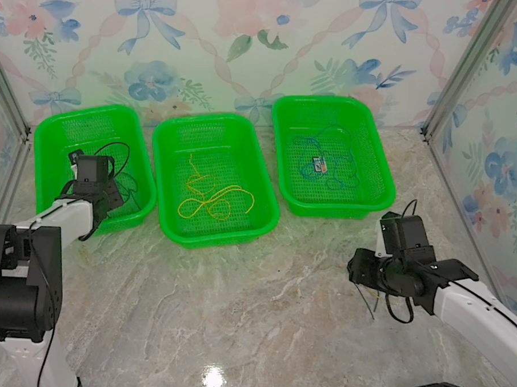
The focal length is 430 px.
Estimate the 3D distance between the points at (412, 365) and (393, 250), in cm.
30.2
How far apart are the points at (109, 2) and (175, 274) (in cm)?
63.5
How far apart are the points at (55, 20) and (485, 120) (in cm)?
106.6
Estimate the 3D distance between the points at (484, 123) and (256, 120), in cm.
57.2
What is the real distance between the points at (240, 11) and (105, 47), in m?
0.343
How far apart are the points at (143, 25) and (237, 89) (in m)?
0.306
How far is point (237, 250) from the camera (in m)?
0.996
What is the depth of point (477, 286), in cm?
57.6
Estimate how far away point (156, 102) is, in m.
1.205
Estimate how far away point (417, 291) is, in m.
0.616
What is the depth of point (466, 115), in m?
1.111
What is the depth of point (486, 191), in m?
1.036
